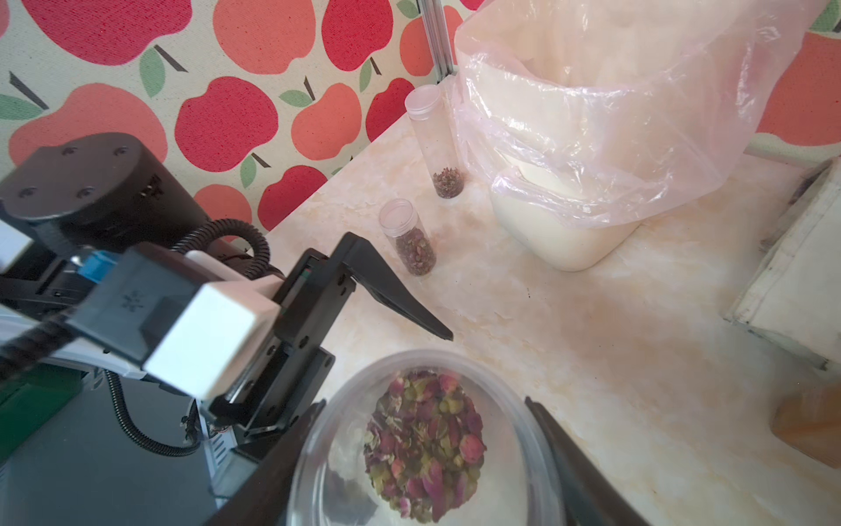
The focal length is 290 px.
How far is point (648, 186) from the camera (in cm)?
20.9
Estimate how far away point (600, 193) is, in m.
0.218
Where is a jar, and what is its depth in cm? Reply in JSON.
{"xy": [425, 101], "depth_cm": 42.3}
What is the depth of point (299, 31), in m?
0.576
